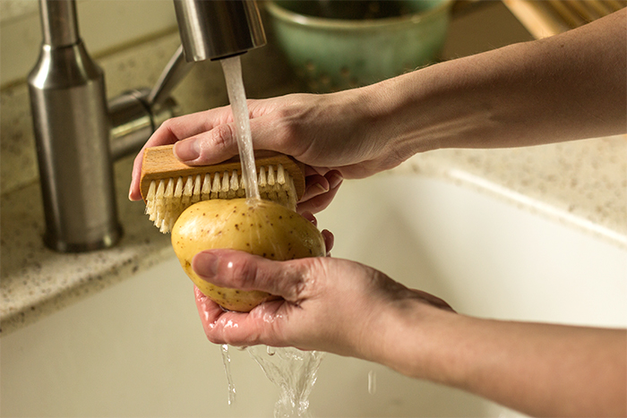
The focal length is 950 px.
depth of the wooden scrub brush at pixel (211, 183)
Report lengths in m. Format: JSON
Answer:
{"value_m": 0.656}
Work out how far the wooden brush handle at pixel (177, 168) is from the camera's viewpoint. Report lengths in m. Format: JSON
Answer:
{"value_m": 0.643}
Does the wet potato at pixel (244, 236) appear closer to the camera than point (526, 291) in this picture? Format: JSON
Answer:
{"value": true}
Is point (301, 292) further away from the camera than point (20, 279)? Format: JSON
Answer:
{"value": false}
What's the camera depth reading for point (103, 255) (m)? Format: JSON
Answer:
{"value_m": 0.822}
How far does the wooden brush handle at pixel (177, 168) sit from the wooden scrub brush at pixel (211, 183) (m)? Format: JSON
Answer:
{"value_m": 0.027}
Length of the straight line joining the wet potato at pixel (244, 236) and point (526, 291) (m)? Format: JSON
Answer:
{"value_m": 0.402}
